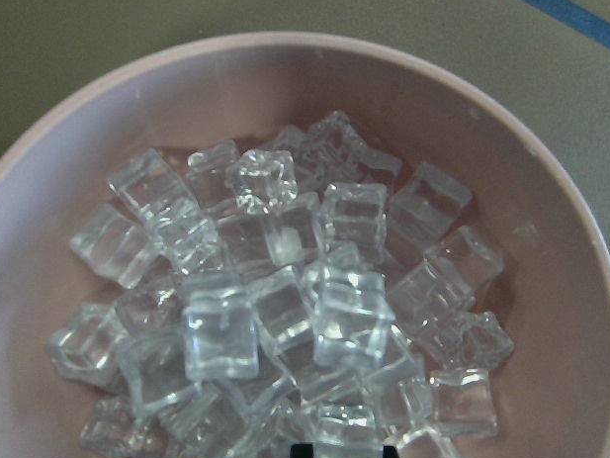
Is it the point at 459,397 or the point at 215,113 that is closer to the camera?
the point at 215,113

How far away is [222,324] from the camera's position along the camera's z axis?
0.454 ft

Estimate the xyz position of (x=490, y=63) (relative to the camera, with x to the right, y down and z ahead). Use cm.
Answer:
(8.8, -7.8, 21.6)

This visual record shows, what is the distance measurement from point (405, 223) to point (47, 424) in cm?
15.2

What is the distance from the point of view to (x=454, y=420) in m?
0.180

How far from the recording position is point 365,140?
0.173 m

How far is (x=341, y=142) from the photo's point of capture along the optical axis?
0.556 ft

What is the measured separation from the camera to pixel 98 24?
0.683 feet

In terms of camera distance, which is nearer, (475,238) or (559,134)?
(475,238)

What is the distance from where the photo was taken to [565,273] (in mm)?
144

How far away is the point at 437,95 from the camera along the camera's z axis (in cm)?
12.8

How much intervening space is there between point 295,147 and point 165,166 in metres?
0.048

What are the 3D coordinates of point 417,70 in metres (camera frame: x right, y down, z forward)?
(0.030, -0.042, 0.120)

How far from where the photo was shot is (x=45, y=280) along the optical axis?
0.164 metres

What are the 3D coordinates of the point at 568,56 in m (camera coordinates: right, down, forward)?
(0.126, -0.082, 0.216)

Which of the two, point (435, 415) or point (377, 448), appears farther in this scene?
point (435, 415)

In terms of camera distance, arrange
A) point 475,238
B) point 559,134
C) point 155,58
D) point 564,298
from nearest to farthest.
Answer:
point 155,58 < point 564,298 < point 475,238 < point 559,134

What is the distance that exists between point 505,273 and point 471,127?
6.8cm

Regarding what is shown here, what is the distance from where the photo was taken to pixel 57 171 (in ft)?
0.448

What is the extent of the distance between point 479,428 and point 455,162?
0.104 metres

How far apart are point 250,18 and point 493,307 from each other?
0.165 m

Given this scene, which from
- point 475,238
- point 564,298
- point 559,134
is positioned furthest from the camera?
point 559,134
